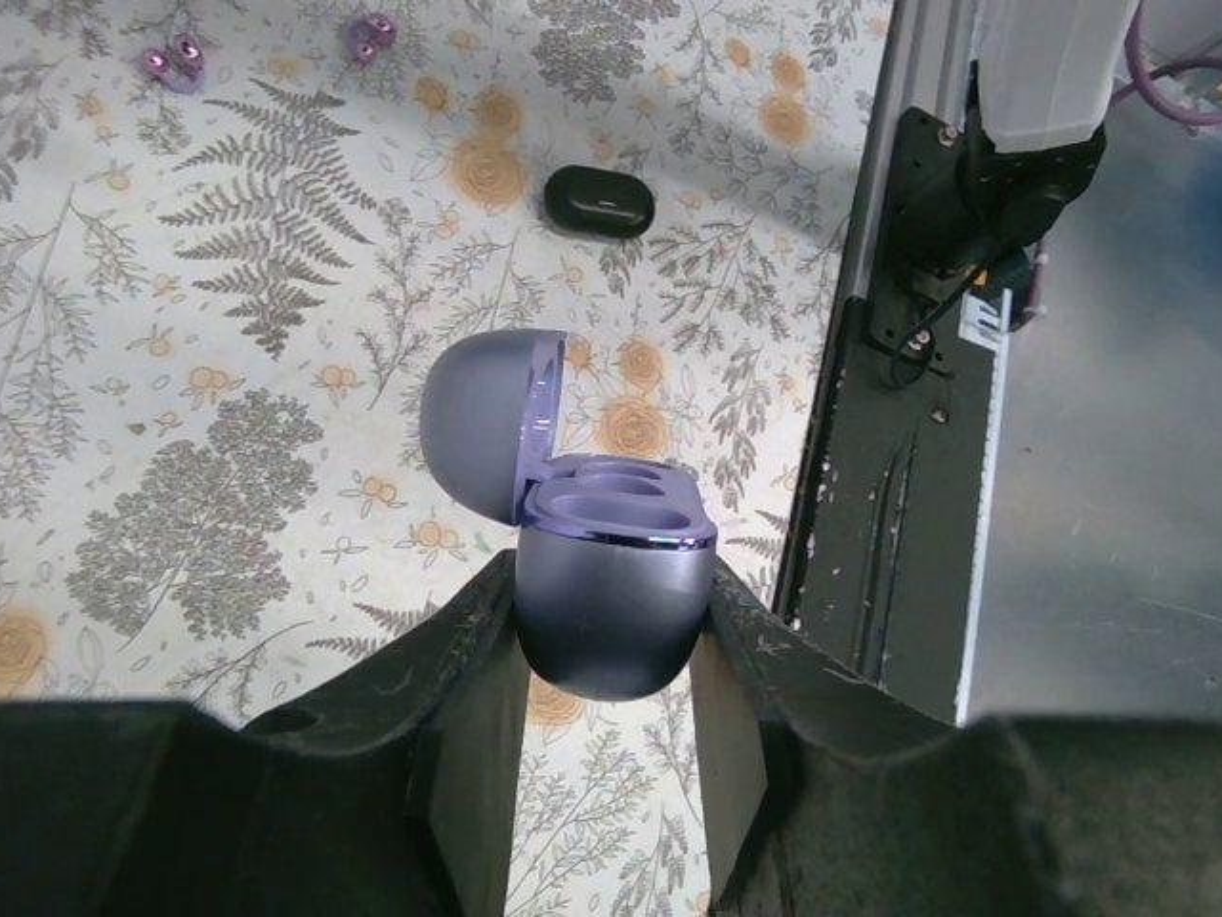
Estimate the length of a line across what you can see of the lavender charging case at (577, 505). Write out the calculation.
True span ≈ 5.3 cm
Edges: (489, 332), (668, 683)
Span in pixels = √((668 - 489)² + (683 - 332)²) = 394 px
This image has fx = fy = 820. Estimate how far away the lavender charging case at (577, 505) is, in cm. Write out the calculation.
Distance = focal length × true span / span in pixels = 820 × 5.3 / 394 = 11.0 cm
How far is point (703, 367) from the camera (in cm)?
49.5
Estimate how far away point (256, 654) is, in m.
0.38
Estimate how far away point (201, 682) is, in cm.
36.6
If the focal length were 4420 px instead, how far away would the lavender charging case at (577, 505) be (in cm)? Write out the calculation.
Distance = focal length × true span / span in pixels = 4420 × 5.3 / 394 = 59.5 cm
